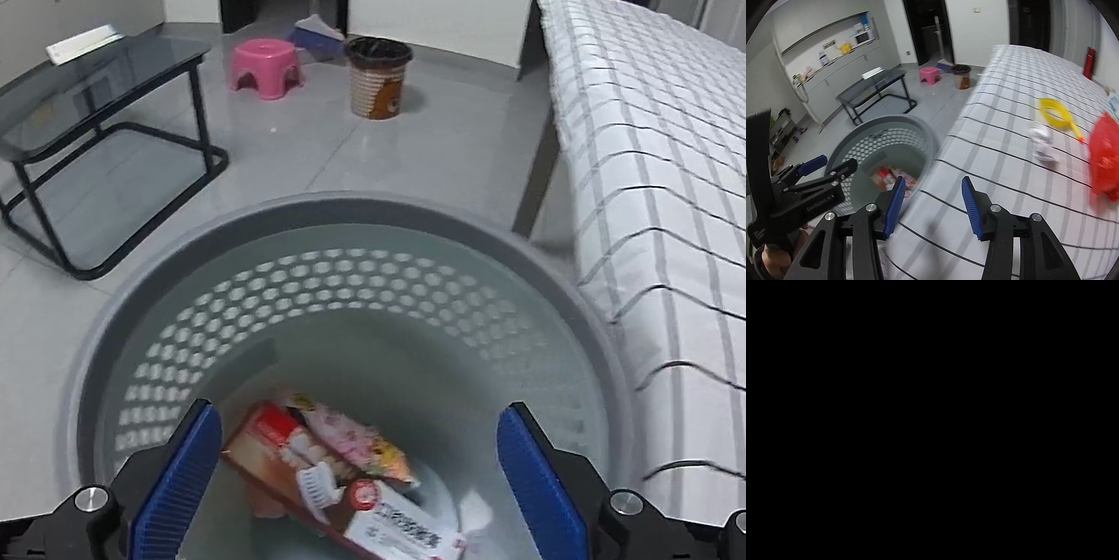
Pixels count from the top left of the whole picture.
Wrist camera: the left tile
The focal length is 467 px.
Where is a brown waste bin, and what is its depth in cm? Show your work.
Location: (378, 79)
Opposite edges: (349, 77), (405, 77)
Apparent span = 405 - 349 = 56 px
Real span ~ 20.7 cm
Distance from the camera = focal length * real span / apparent span = 467 * 20.7 / 56 = 172.6 cm
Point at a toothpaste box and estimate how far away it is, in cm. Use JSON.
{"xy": [405, 530], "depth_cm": 32.5}
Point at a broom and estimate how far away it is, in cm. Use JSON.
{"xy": [318, 29], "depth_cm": 196.4}
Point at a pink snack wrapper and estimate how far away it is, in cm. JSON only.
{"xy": [360, 438], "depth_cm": 35.9}
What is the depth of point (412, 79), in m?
2.026
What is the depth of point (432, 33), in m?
2.158
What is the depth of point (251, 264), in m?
0.280
